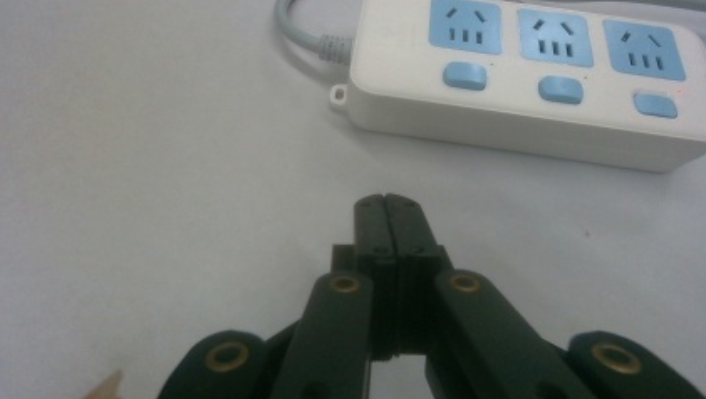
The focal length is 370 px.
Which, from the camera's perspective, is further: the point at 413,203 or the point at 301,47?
the point at 301,47

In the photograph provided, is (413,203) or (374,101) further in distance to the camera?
(374,101)

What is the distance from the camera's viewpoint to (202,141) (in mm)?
173

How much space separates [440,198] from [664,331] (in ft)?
0.342

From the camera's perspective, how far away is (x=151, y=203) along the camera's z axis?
159 millimetres

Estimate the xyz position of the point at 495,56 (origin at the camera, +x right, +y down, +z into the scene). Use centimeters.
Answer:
(6.4, -6.5, 16.4)

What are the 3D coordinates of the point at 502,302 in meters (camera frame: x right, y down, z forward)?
(0.027, 0.019, 0.067)

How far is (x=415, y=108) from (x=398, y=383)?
11.1cm

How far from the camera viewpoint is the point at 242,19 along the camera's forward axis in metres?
0.206

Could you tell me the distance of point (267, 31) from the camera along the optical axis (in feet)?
0.667

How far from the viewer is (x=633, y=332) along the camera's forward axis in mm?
147

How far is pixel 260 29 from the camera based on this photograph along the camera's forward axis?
0.203 meters

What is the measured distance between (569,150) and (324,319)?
15.6 cm

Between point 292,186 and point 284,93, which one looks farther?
point 284,93

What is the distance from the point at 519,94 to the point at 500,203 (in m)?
0.048

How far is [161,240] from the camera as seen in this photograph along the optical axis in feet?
0.502

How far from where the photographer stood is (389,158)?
0.174 metres
